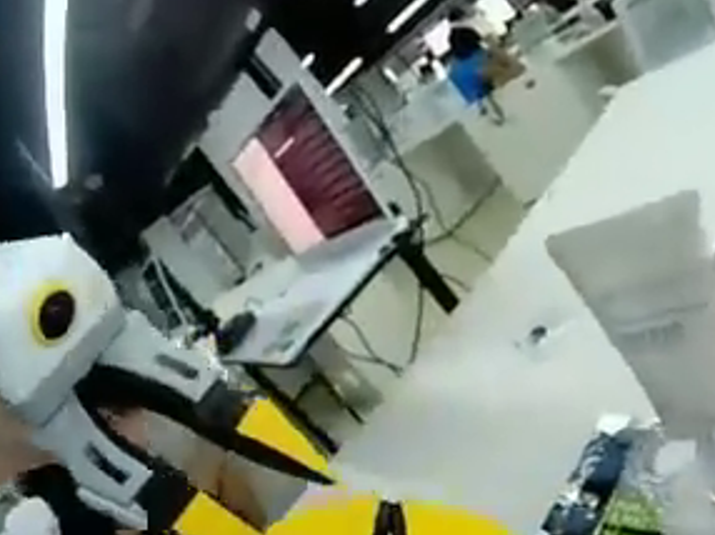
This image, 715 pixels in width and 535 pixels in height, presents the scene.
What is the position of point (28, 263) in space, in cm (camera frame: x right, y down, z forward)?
(-13.8, -0.1, 19.0)

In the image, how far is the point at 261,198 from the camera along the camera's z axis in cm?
94.3

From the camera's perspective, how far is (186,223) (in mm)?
5018

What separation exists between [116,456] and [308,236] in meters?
0.705

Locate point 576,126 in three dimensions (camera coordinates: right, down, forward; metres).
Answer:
(1.137, -0.734, 2.508)

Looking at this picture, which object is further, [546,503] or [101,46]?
[101,46]

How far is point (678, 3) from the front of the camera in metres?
1.440

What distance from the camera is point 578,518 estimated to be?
0.274 m

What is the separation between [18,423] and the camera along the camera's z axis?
0.221 m

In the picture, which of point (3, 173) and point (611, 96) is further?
point (3, 173)

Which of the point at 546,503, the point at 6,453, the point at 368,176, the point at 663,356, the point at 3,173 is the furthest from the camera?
the point at 3,173

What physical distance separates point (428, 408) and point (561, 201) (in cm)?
41.7

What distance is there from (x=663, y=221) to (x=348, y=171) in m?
0.593

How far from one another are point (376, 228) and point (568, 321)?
329 millimetres

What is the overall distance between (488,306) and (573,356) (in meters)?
0.220

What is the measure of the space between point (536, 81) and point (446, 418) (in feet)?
8.099

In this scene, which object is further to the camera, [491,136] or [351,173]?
[491,136]

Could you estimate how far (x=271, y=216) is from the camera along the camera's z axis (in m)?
0.954

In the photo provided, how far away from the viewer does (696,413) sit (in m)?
0.161

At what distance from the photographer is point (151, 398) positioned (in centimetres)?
23.7

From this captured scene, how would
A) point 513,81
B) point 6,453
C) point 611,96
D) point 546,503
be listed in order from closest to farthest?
point 6,453 < point 546,503 < point 611,96 < point 513,81

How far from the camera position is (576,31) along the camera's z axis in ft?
8.123

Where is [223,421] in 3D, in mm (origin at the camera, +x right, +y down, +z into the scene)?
(-60, 69, 223)
